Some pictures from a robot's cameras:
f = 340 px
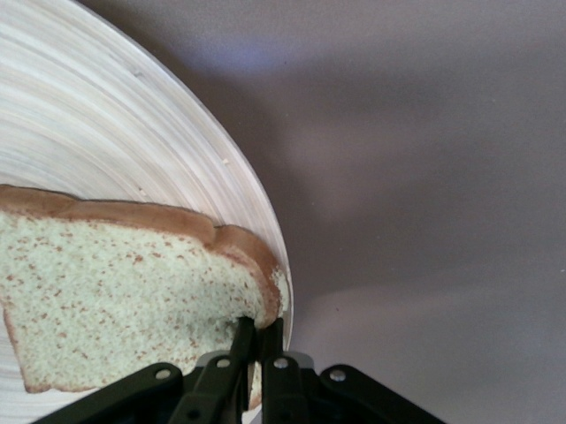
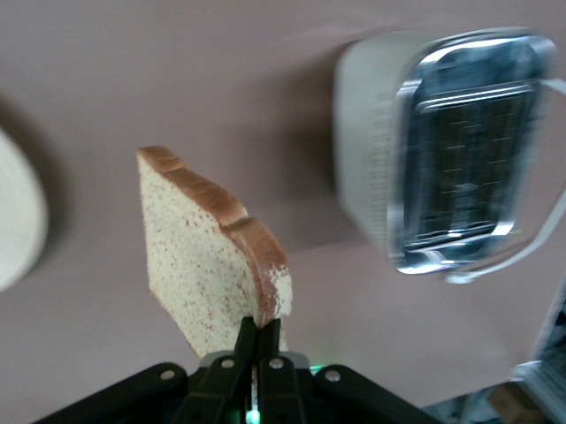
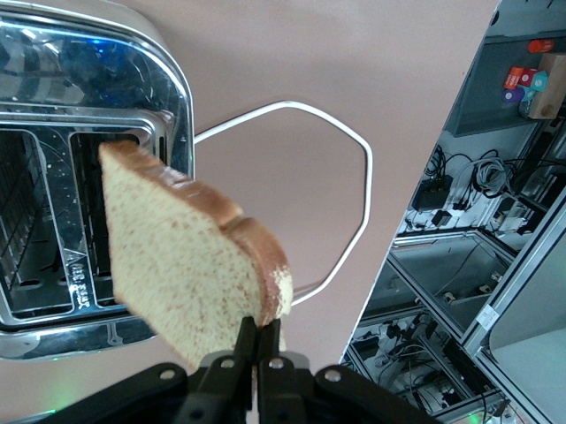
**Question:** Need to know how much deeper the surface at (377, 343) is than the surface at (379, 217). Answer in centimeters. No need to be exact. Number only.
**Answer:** 171

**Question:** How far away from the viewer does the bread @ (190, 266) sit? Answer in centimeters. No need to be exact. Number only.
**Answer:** 17

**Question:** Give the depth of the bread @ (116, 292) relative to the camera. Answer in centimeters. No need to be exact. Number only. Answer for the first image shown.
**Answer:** 16

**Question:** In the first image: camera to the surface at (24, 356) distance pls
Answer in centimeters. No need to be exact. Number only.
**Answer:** 17

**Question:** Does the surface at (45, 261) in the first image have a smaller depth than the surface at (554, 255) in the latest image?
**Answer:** yes

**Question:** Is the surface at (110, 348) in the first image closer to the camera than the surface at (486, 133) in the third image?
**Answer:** yes

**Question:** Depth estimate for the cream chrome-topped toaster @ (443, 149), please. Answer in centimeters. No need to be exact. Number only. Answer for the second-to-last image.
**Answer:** 33

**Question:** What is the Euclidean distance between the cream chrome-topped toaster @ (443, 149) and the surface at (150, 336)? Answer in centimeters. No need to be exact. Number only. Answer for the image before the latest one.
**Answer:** 52

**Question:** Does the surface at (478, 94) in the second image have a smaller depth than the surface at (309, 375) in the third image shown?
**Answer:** no

